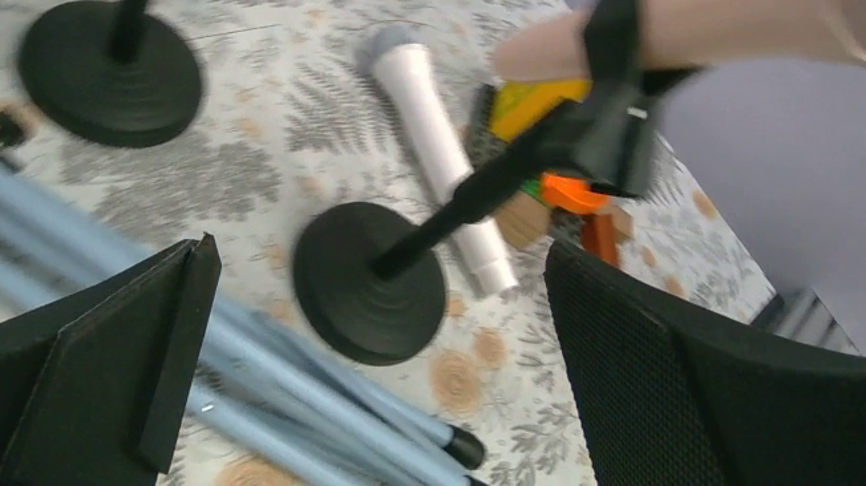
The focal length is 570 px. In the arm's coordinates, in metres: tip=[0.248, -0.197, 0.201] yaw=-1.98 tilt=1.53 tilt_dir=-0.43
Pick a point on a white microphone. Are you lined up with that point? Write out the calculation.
White microphone: pixel (399, 64)
Going straight down, the gripper lands at: (187, 415)
Offset right in the picture ~ 0.101 m
Offset up in the picture ~ 0.273 m
Picture right, in the arm's axes = (cos(yaw), sin(yaw)) = (cos(-1.98), sin(-1.98)) = (-0.398, -0.917)
Picture up, in the arm's axes = (-sin(yaw), cos(yaw)) = (0.917, -0.398)
Move = offset right * picture right + offset up * picture up = 0.101 * (-0.398, -0.917) + 0.273 * (0.917, -0.398) = (0.210, -0.201) m
Goal = tip + move = (0.248, -0.197) + (0.210, -0.201) = (0.458, -0.398) m
Length of the move = sqrt(0.210**2 + (-0.201)**2) = 0.291 m
Lined up (within 0.02 m)? 0.291 >= 0.02, so no
